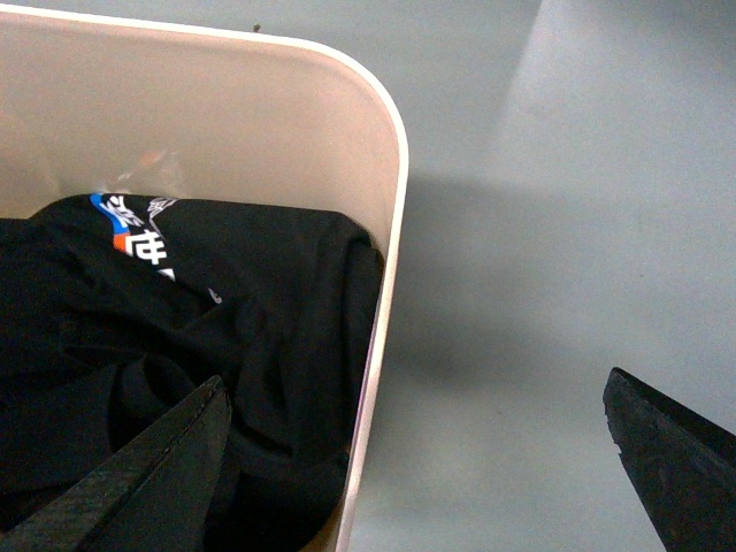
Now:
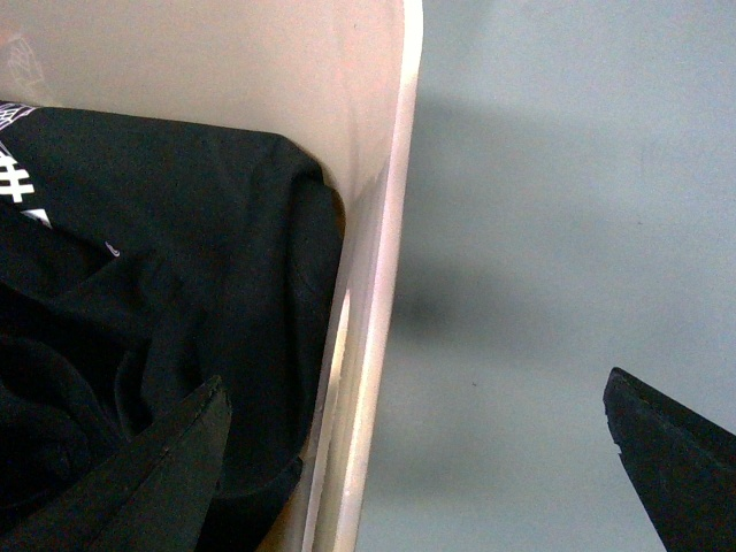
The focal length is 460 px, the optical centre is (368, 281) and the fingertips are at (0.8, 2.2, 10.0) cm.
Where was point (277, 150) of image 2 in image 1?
[338, 222]
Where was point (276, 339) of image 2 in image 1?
[334, 356]
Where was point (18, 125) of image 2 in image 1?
[164, 212]
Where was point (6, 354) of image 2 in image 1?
[149, 366]
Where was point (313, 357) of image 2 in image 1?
[359, 369]
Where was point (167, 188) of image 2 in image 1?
[260, 250]
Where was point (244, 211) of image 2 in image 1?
[314, 265]
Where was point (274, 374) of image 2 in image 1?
[332, 381]
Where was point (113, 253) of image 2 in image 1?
[216, 301]
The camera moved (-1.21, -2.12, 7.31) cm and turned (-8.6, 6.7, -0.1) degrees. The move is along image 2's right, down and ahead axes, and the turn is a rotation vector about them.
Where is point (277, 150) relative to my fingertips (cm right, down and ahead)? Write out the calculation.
In image 1: (338, 222)
Lens distortion: small
With the camera's turn undone = (338, 222) rotated by (8.6, -6.7, 0.1) degrees = (282, 148)
Shift in x = 282 − 277 = 5 px, too small to triangulate
Depth ≈ 20.6 cm
Right of the camera = (x − centre x) × depth / focal length = (277 − 368) × 20.6 / 460 = -4.1 cm
Down from the camera = (y − centre y) × depth / focal length = (150 − 281) × 20.6 / 460 = -5.9 cm
Offset = (right, down, depth) − fingertips = (-4.1, -5.9, 20.6) − (0.8, 2.2, 10.0) = (-4.9, -8.1, 10.6) cm
Would the fingertips close on that exact spot? no
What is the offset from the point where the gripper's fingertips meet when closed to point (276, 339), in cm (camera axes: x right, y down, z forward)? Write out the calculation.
In image 1: (334, 356)
Lens distortion: small
With the camera's turn undone = (334, 356) rotated by (8.6, -6.7, 0.1) degrees = (280, 287)
Shift in y = 287 − 339 = -52 px
Pixels from centre = 287 − 281 = 6 px
Depth = (focal length × move down − pixels from centre × move ahead) / shift = (460 × (-2.12) − 6 × 7.31) / (-52) = (-975.2 − 43.86) / (-52) = -1019.06 / (-52) = 19.6 cm
Right of the camera = (x − centre x) × depth / focal length = (276 − 368) × 19.6 / 460 = -3.9 cm
Down from the camera = (y − centre y) × depth / focal length = (339 − 281) × 19.6 / 460 = 2.5 cm
Offset = (right, down, depth) − fingertips = (-3.9, 2.5, 19.6) − (0.8, 2.2, 10.0) = (-4.7, 0.3, 9.6) cm
Would the fingertips close on that exact spot? no
